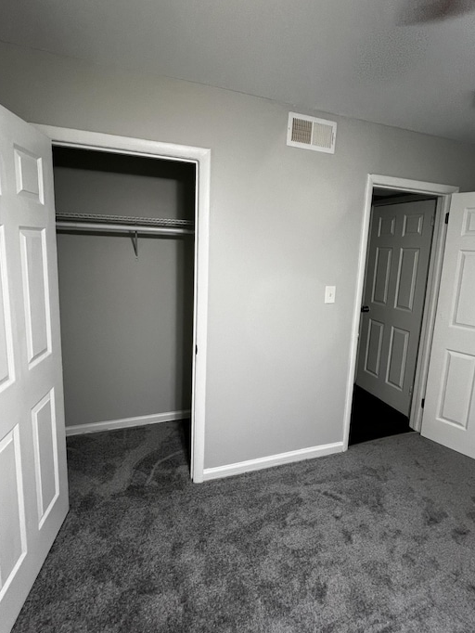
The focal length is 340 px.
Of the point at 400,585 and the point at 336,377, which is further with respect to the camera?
the point at 336,377

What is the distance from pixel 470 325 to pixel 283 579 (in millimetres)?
2137

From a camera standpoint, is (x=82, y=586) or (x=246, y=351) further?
(x=246, y=351)

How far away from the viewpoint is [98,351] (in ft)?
9.04

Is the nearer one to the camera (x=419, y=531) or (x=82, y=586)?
(x=82, y=586)

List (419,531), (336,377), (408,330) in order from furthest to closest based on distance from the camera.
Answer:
1. (408,330)
2. (336,377)
3. (419,531)

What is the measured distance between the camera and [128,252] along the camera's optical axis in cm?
265

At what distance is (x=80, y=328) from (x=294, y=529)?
2.01 metres

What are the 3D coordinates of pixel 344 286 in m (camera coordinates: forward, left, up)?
(2.38, -0.78, 0.23)

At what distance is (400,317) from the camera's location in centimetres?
317

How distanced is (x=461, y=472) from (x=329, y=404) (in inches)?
40.6

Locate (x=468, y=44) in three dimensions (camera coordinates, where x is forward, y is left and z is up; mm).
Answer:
(1258, -955, 1124)

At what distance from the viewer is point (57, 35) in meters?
1.44

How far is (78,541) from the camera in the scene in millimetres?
1876

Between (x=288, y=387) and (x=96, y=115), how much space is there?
2.00m

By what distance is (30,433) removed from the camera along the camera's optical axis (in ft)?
5.12

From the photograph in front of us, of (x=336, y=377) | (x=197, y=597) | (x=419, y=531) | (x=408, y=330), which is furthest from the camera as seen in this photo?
(x=408, y=330)

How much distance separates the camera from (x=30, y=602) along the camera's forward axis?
1575mm

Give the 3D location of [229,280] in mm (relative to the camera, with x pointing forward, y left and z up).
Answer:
(2095, 45, 231)

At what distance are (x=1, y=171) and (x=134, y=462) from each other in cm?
200

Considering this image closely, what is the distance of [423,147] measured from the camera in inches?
92.2

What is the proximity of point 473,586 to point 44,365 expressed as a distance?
228 centimetres

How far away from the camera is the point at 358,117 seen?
210cm
